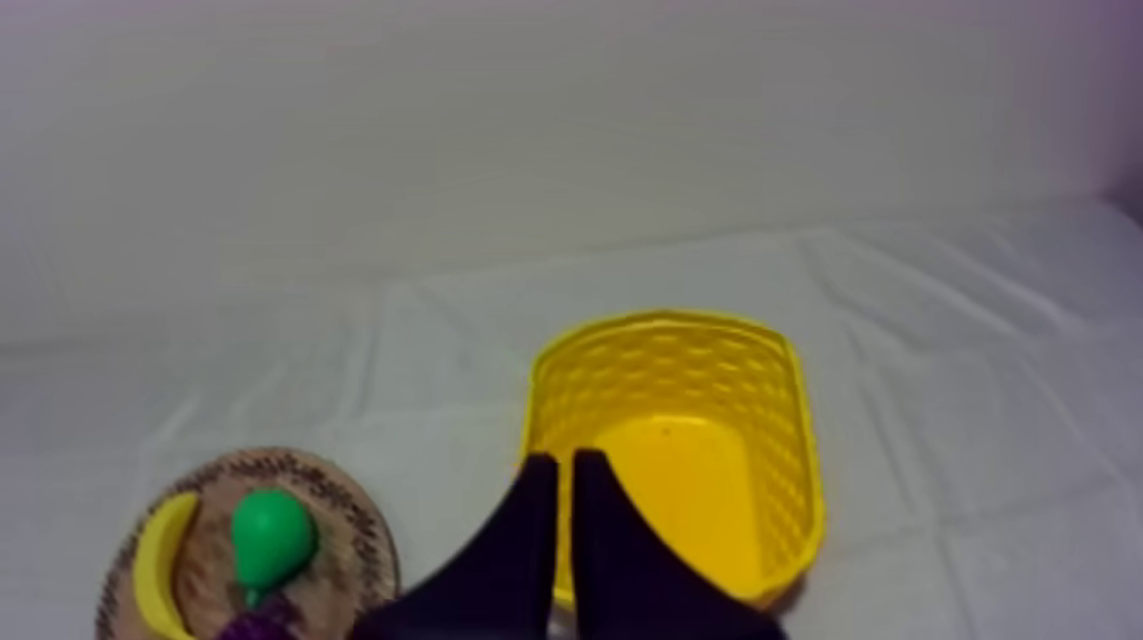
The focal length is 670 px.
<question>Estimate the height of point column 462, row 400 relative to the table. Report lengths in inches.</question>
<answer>about 0.0 inches</answer>
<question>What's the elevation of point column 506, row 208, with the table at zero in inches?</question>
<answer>about 2.3 inches</answer>
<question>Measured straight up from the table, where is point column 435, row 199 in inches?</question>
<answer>about 3.3 inches</answer>
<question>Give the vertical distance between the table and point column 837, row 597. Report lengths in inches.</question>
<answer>about 0.0 inches</answer>
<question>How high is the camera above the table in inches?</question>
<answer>about 17.3 inches</answer>
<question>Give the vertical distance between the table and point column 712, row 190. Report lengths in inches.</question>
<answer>about 1.9 inches</answer>
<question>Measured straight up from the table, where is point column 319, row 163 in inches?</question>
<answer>about 5.8 inches</answer>
